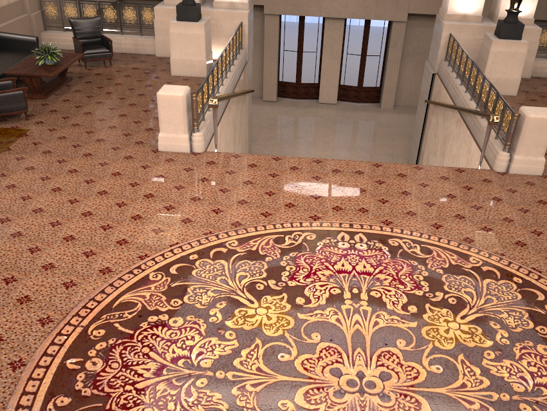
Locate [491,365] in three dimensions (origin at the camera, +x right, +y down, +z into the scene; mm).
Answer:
(1784, 1297, 4478)

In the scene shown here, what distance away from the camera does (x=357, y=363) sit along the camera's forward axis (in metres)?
4.46

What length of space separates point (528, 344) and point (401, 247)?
5.74 ft

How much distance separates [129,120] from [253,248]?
4204 mm

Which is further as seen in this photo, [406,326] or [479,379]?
[406,326]

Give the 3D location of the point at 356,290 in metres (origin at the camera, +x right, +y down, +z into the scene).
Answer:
(0.80, 0.81, 5.35)

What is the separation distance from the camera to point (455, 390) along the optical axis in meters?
4.23

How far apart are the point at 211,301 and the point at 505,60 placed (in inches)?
325

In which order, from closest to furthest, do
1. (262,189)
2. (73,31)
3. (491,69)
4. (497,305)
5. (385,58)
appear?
1. (497,305)
2. (262,189)
3. (491,69)
4. (73,31)
5. (385,58)

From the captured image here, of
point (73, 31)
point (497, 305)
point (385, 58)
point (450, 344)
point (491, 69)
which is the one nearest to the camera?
point (450, 344)

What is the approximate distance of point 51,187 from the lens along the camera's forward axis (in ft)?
23.1

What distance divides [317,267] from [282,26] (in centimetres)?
1499

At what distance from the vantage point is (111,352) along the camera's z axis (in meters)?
4.49

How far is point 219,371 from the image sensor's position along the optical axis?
433 cm

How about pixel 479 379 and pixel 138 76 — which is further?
pixel 138 76

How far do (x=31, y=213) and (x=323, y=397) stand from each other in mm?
4100

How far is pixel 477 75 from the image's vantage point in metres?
9.66

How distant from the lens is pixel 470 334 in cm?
482

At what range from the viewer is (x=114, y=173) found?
7452 millimetres

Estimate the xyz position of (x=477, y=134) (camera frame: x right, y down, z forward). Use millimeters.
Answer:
(3144, -1073, 8933)

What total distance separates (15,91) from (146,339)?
567 cm

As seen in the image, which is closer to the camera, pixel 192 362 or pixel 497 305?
pixel 192 362

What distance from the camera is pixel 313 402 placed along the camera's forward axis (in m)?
4.06
